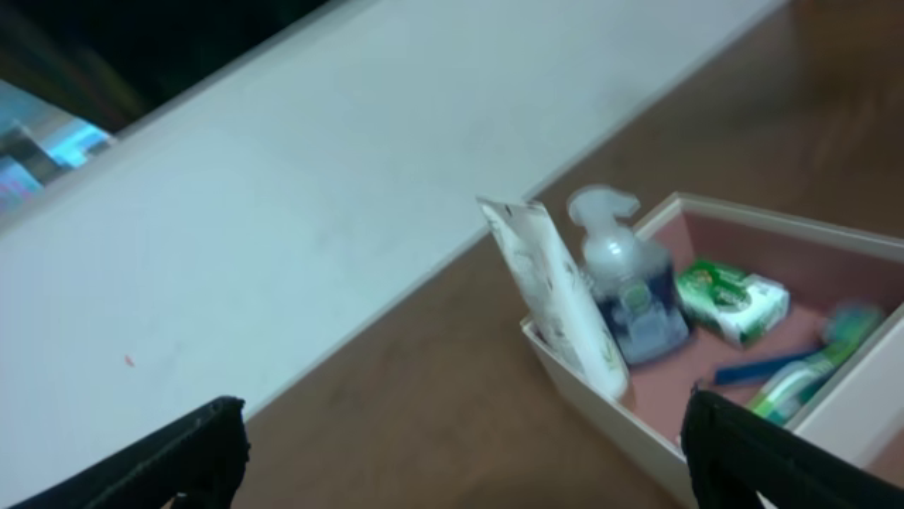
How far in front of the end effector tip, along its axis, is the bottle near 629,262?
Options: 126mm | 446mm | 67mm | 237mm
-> 237mm
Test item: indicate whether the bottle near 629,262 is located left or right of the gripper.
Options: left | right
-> right
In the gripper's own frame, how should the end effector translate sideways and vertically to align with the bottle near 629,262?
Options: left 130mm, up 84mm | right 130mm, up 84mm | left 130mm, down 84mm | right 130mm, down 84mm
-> right 130mm, down 84mm
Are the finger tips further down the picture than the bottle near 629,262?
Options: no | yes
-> yes
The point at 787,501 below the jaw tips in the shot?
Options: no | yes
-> yes
